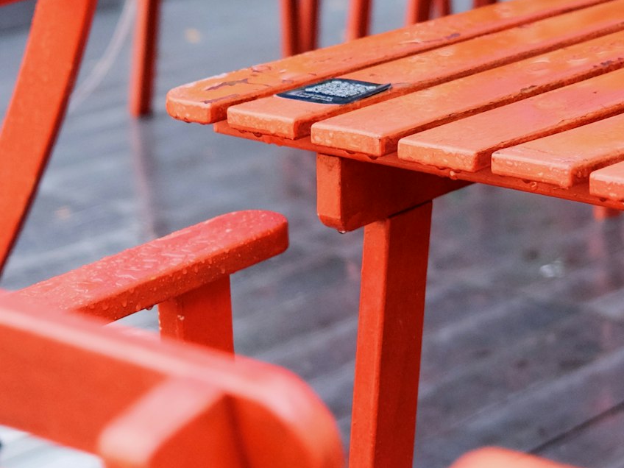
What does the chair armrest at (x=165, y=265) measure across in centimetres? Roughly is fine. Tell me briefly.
Something like 7 cm.
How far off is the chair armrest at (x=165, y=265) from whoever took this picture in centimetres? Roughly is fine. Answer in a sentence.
It's 277 cm away.
